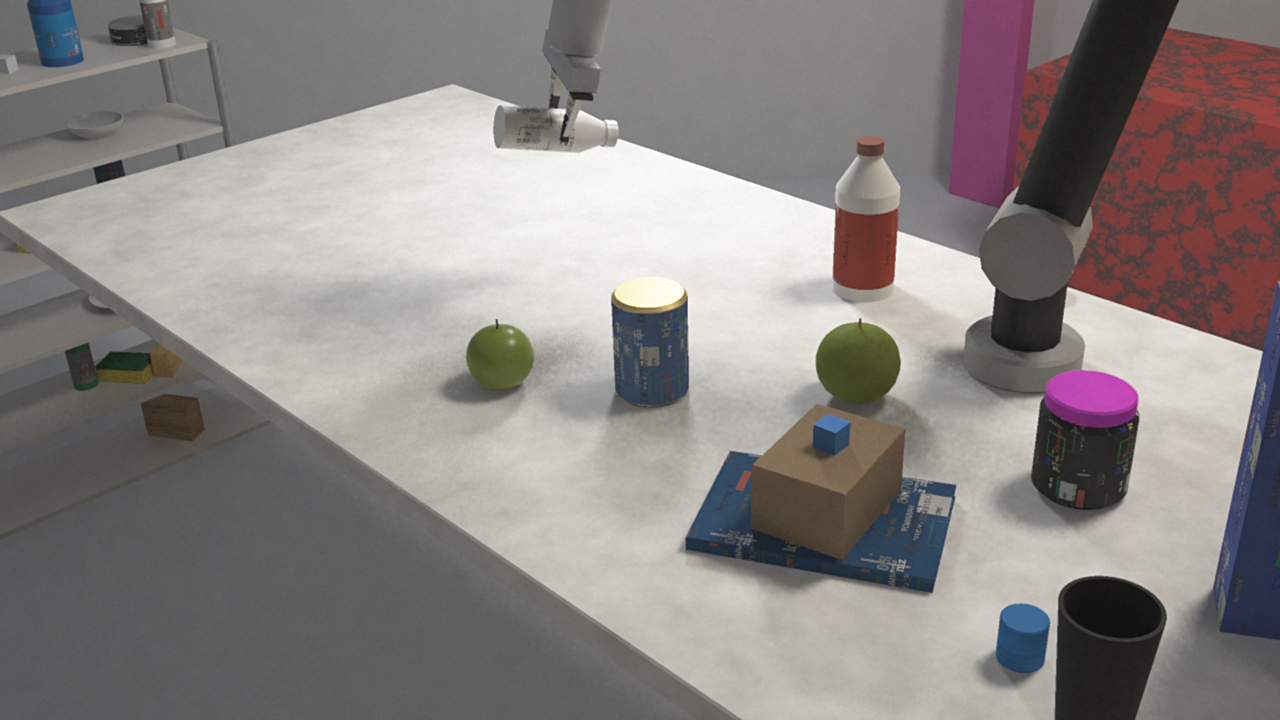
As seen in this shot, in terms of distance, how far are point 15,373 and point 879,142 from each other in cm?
228.9

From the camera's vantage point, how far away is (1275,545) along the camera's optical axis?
97.4 centimetres

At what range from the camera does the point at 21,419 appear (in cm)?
252.2

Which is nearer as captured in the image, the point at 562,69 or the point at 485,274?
the point at 562,69

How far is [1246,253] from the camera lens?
109.76 inches

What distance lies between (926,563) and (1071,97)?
445 millimetres

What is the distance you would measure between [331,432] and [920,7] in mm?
2796

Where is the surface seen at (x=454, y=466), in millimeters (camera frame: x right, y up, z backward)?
(-171, -98, -1255)

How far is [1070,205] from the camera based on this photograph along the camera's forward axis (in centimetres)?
125.9

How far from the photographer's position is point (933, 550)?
109.9 centimetres

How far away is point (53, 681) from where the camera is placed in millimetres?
2132

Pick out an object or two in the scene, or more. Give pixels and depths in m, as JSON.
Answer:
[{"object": "jar", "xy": [1085, 439], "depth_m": 1.125}, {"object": "bottle", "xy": [866, 226], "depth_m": 1.483}]

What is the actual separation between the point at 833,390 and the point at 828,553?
0.821 feet

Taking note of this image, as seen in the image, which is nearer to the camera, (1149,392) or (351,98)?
(1149,392)

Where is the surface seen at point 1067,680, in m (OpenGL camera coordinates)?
(0.277, -0.208, -0.884)

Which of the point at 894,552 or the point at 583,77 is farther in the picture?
the point at 583,77

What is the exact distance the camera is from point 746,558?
1.115 metres

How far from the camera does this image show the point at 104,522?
2.512 m
